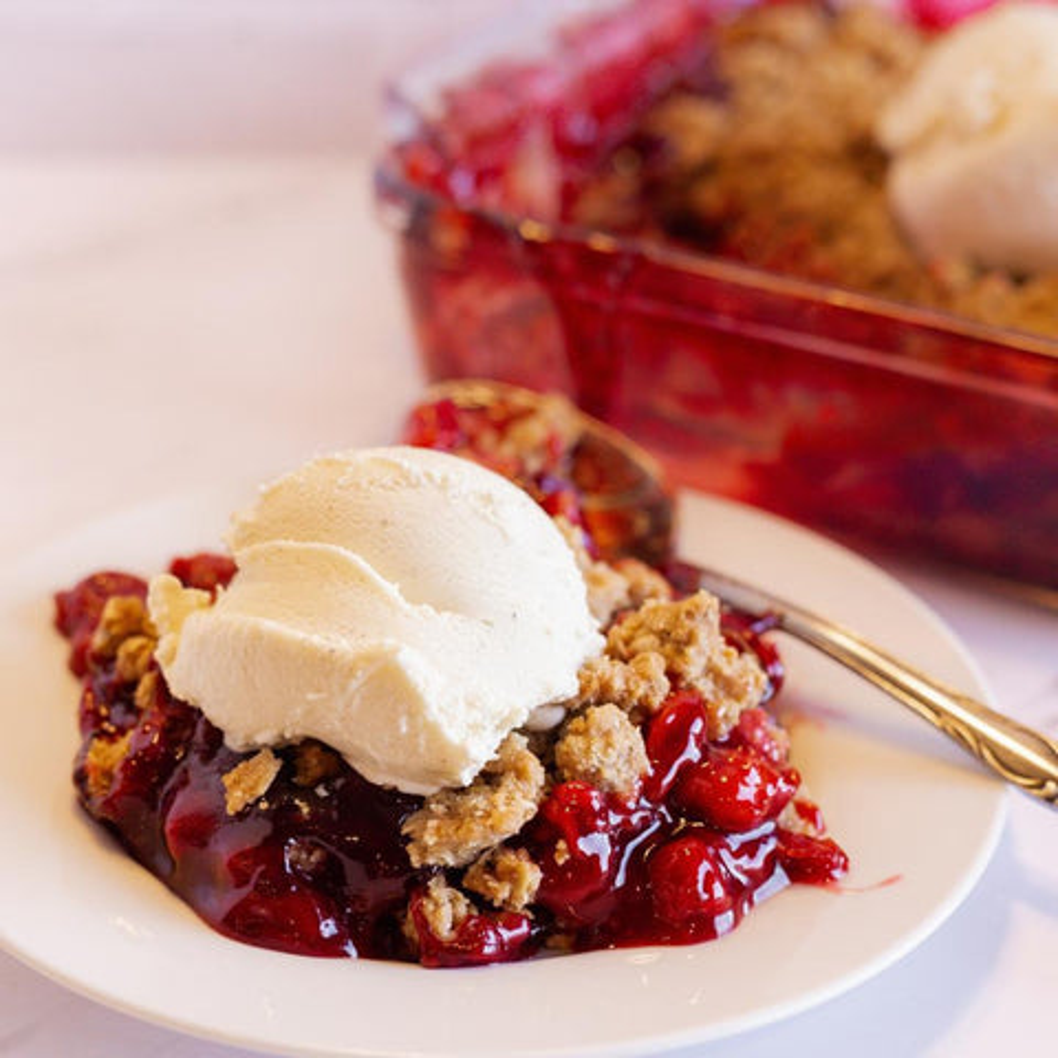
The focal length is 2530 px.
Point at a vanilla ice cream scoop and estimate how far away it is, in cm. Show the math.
Location: (382, 616)
Edge pixels: (162, 638), (585, 598)
Apparent size = sqrt((585 - 162)**2 + (638 - 598)**2) = 425 px
True size ~ 6.4 cm
Distance = focal length * true size / apparent size = 2530 * 6.4 / 425 = 38.1 cm
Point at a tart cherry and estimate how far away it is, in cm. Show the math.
Location: (737, 790)
Edge pixels: (673, 792), (799, 785)
Apparent size = sqrt((799 - 673)**2 + (792 - 785)**2) = 126 px
True size ~ 1.9 cm
Distance = focal length * true size / apparent size = 2530 * 1.9 / 126 = 38.2 cm
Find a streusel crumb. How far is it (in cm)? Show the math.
Location: (693, 655)
Edge pixels: (635, 611), (757, 704)
Apparent size = sqrt((757 - 635)**2 + (704 - 611)**2) = 153 px
True size ~ 2.4 cm
Distance = focal length * true size / apparent size = 2530 * 2.4 / 153 = 39.7 cm
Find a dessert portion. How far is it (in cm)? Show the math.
Location: (448, 671)
Edge pixels: (71, 657), (799, 776)
Apparent size = sqrt((799 - 71)**2 + (776 - 657)**2) = 738 px
True size ~ 11.1 cm
Distance = focal length * true size / apparent size = 2530 * 11.1 / 738 = 38.1 cm
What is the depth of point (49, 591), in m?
0.443
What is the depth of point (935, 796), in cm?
39.5
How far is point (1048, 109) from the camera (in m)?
0.523
